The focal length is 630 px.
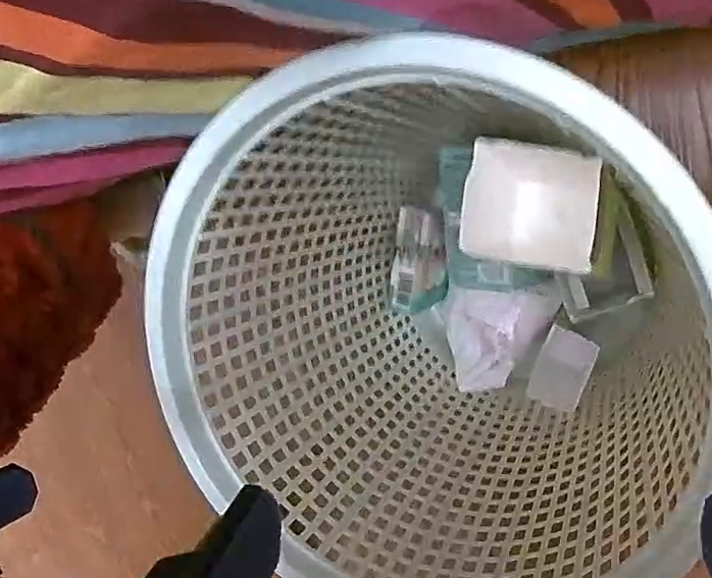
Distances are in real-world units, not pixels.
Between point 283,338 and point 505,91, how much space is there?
0.619ft

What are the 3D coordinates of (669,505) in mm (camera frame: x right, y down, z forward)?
(114, 81, 201)

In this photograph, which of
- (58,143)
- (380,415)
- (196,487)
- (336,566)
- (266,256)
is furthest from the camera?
(196,487)

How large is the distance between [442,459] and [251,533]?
26.2 centimetres

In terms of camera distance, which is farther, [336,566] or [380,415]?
[380,415]

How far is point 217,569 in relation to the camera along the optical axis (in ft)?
0.293

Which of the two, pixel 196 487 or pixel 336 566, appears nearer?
pixel 336 566

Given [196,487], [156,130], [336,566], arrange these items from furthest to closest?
[196,487] → [336,566] → [156,130]

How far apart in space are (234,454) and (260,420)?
0.026 metres

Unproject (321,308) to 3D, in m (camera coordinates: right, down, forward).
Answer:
(-0.019, 0.011, 0.354)

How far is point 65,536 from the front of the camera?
0.781 metres

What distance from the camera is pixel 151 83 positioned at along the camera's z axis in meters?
0.176

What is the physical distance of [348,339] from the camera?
374mm

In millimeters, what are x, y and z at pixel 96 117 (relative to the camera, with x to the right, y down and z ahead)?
(-89, -57, 192)

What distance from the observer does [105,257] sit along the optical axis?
40.6cm

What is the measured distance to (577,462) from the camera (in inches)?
11.81

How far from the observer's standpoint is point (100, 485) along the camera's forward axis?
694 millimetres

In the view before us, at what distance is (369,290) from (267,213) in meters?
0.121

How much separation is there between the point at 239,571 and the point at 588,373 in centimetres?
27.3

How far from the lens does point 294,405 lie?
1.061ft

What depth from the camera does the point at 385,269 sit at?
1.331 feet

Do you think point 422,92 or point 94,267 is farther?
point 94,267

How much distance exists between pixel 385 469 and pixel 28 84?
25.8 cm
